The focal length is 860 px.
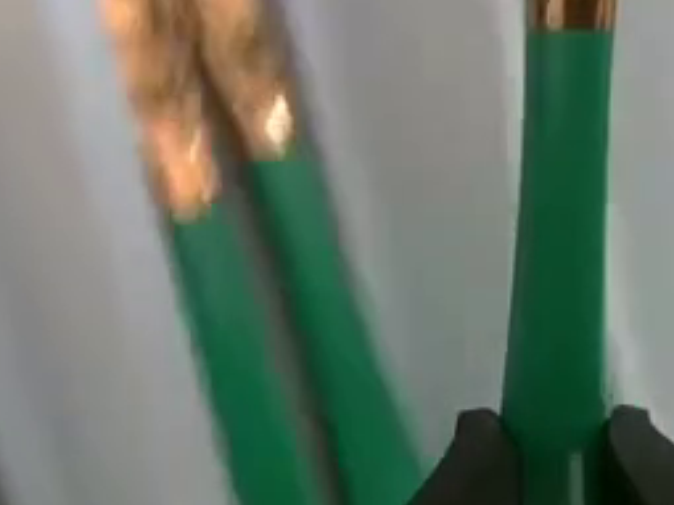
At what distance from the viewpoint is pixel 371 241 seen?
140 mm

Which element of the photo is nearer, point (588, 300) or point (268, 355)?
point (588, 300)

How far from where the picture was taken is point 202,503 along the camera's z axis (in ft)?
0.393

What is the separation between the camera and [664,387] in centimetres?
17.7

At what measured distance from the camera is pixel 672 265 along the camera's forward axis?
0.173m

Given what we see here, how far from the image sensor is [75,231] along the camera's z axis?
11.3 centimetres

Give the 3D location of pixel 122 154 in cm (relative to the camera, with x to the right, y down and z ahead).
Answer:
(-2.7, -1.2, 11.7)

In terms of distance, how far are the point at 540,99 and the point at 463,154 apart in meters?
0.053

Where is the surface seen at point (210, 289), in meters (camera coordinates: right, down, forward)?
(-0.017, 0.005, 0.123)

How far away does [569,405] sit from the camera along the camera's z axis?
9.5cm

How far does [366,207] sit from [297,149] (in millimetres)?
15

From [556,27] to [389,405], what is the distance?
0.231ft

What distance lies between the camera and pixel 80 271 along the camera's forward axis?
0.371 feet

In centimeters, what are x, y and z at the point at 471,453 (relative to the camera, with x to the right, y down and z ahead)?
(1.4, 2.1, 8.8)

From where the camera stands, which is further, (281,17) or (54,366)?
(281,17)

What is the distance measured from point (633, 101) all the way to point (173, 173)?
98mm

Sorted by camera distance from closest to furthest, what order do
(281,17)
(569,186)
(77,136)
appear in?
(569,186) < (77,136) < (281,17)

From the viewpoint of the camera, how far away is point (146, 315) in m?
0.117

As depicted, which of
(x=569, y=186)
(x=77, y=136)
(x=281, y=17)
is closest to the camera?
(x=569, y=186)

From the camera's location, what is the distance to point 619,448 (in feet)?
0.283

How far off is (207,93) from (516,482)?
0.071 meters

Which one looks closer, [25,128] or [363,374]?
[25,128]
